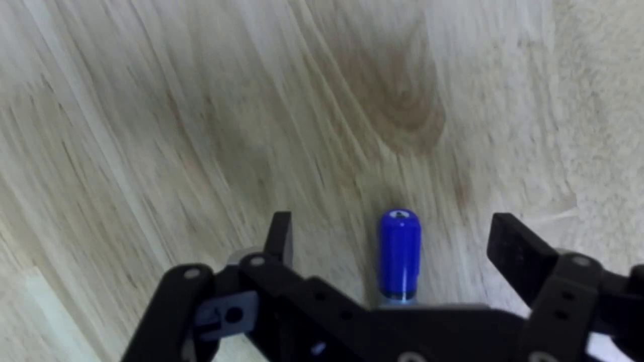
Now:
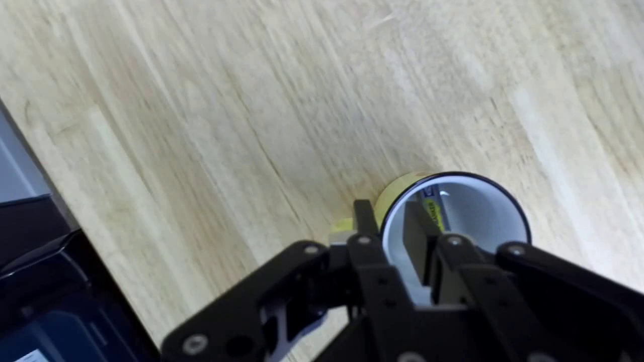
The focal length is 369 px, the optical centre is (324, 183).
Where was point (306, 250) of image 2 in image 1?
on the gripper
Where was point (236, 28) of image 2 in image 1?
[307, 188]
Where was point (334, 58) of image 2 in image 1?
[459, 259]
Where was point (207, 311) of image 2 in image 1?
on the gripper
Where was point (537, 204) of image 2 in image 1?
out of view
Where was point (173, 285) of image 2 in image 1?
out of view
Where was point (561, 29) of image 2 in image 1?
out of view
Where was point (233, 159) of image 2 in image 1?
out of view
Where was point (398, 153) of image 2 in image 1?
out of view
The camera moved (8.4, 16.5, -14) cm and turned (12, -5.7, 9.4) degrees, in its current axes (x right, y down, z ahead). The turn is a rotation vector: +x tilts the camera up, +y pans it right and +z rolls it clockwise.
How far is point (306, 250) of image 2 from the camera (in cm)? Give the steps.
Same point in image 1: it moves with the camera, so can't triangulate
Depth by eye ≈ 11.9 cm
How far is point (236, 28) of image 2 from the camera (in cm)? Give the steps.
Same point in image 1: (307, 188)
Lens distortion: small
Corrected for the turn = (307, 188) rotated by (-12, 5.7, -9.4) degrees = (351, 266)
Parallax in y = 266 - 28 = 238 px
Pixels from centre = 266 - 183 = 83 px
Depth = (focal length · move down - pixels from centre · move ahead) / parallax = (369 · 16.5 - 83 · (-14)) / 238 = (6088.5 - (-1162)) / 238 = 7250.5 / 238 = 30.5 cm
